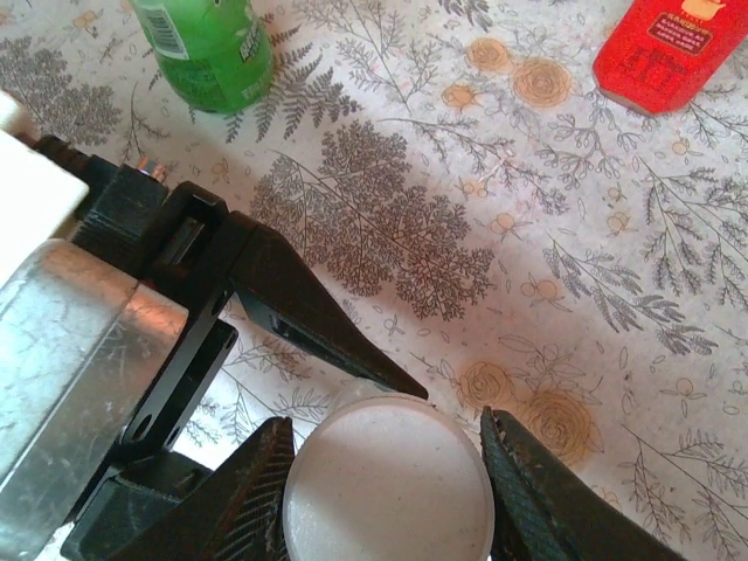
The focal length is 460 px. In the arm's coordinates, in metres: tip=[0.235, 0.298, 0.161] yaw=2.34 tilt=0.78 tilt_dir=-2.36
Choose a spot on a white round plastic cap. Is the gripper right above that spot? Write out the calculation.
White round plastic cap: at (389, 480)
Spot straight below the gripper: (385, 437)
Offset right in the picture ≈ 0.001 m
Offset up in the picture ≈ -0.008 m
Picture right, in the arm's axes = (cos(yaw), sin(yaw)) = (cos(2.34), sin(2.34)) = (-0.696, 0.718)
Picture up, in the arm's axes = (-sin(yaw), cos(yaw)) = (-0.718, -0.696)
Move = offset right × picture right + offset up × picture up = 0.001 × (-0.696, 0.718) + (-0.008) × (-0.718, -0.696) = (0.005, 0.006) m
New position = tip + move = (0.235, 0.298) + (0.005, 0.006) = (0.240, 0.304) m
Length of the move = √(0.005² + 0.006²) = 0.008 m
Lined up (within 0.02 m)? 0.008 < 0.02, so yes
